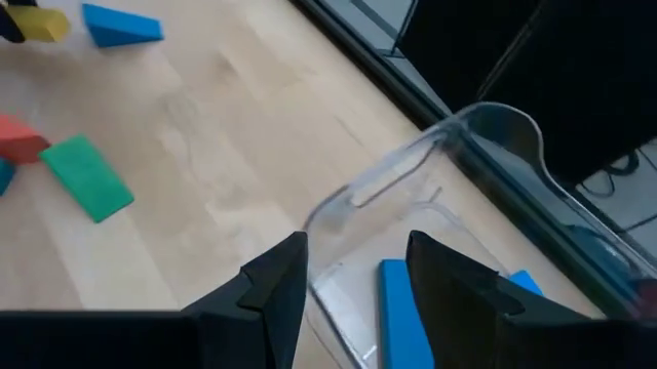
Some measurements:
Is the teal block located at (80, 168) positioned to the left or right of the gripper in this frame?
That's left.
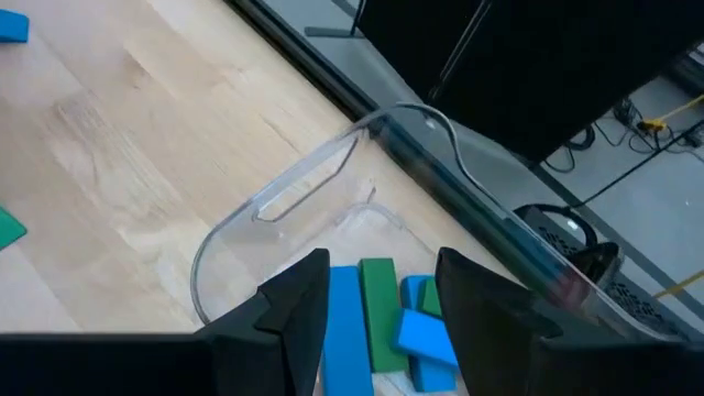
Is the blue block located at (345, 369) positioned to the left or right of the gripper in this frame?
That's left.
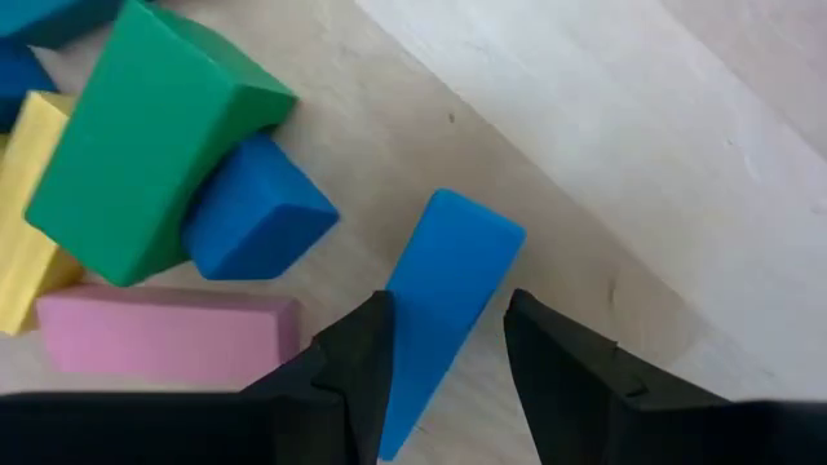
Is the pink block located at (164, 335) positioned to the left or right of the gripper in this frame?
That's left.
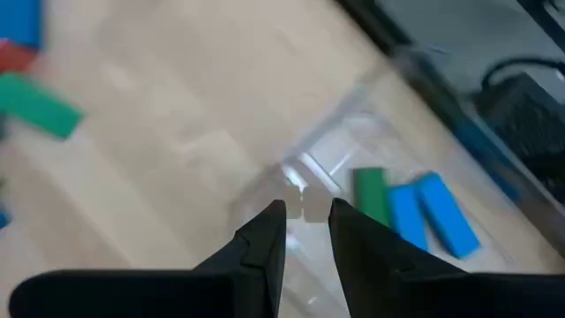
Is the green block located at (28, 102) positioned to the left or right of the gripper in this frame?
That's left.
